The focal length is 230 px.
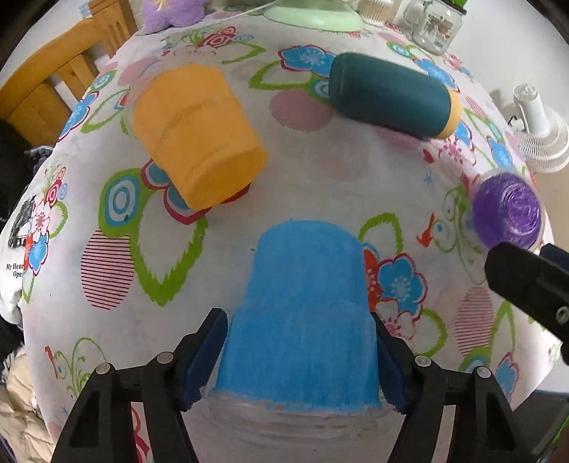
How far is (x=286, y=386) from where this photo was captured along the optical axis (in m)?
0.057

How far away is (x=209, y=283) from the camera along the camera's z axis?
0.131m

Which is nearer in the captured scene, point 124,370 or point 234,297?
point 124,370

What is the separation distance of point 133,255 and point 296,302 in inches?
4.82

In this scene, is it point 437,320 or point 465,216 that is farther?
point 465,216

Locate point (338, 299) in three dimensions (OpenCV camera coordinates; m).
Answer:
(0.019, 0.023, 0.075)

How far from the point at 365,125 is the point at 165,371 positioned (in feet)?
0.705

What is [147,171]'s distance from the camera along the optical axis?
152 millimetres

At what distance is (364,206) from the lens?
0.153m

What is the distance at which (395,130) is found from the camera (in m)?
0.181

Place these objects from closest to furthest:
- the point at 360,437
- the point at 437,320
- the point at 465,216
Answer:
the point at 360,437
the point at 437,320
the point at 465,216

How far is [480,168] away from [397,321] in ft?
0.670

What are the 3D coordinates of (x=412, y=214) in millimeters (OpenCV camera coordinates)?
(96, -14, 154)

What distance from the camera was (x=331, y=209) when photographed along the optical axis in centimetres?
15.1

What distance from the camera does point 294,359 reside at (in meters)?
0.062

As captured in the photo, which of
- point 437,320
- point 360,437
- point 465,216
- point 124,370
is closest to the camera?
point 124,370

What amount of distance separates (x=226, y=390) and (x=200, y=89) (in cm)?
13.8

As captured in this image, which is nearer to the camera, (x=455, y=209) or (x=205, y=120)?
(x=205, y=120)

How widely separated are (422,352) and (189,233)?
0.586ft

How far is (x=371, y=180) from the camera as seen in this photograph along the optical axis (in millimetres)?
160

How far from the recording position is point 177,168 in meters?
0.106

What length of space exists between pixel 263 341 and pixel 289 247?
37mm

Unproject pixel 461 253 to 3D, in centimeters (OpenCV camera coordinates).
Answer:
(14.5, 1.4, 14.8)
